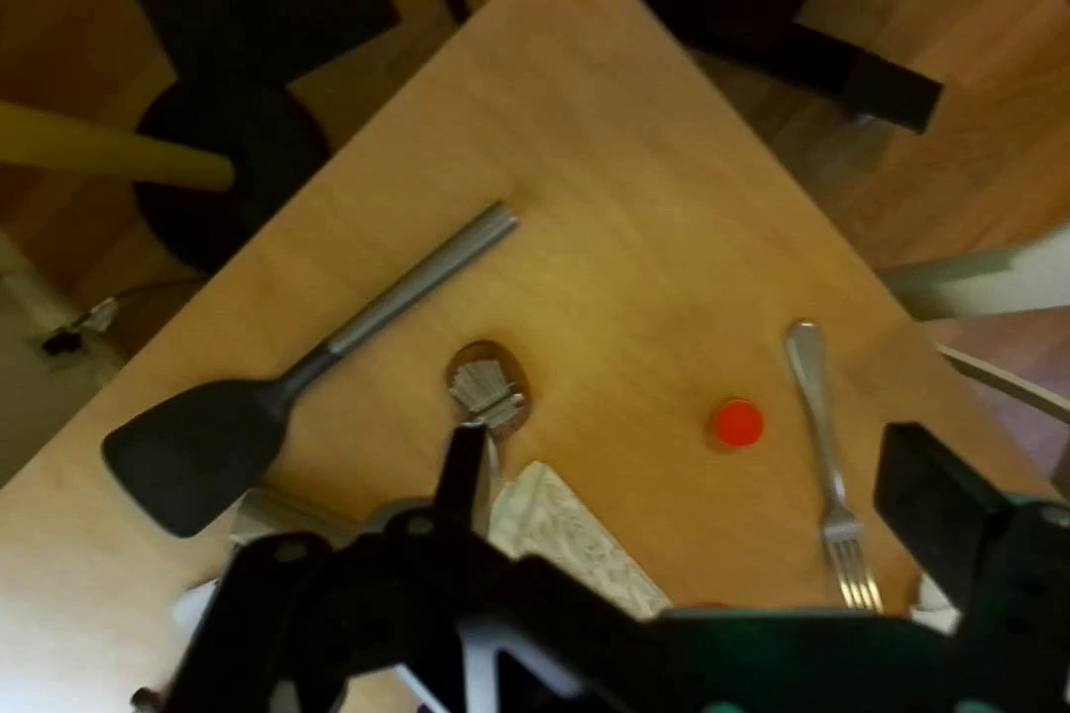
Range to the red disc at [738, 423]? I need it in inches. 19.5 in
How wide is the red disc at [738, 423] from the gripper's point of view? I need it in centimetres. 3.6 cm
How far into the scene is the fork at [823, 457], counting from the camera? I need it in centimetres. 49.2 cm
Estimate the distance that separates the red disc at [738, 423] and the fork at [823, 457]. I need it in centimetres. 6.1 cm
